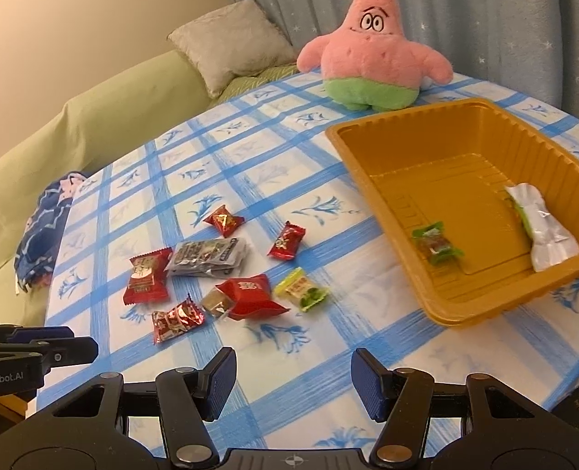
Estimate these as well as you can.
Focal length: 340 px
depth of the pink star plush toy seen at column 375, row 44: 448 millimeters
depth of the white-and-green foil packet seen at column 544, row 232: 234 millimeters
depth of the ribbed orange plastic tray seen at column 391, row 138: 375 millimeters
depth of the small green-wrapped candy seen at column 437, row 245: 270 millimeters
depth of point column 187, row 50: 1313 millimeters
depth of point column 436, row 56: 449 millimeters
